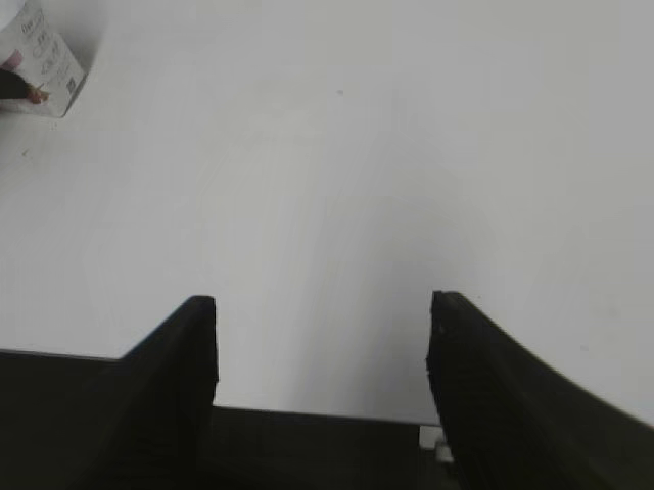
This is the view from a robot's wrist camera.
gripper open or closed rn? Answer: The gripper is open.
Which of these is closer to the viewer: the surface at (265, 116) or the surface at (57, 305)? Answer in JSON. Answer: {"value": "surface at (57, 305)"}
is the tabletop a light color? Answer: Yes, whitish grey.
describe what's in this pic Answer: Two dark gripper fingers over a mostly bare whitish table, with a white printed container partly visible in the top left corner.
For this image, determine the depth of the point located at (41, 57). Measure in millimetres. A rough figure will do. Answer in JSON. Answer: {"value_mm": 375}
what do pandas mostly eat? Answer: Bamboo.
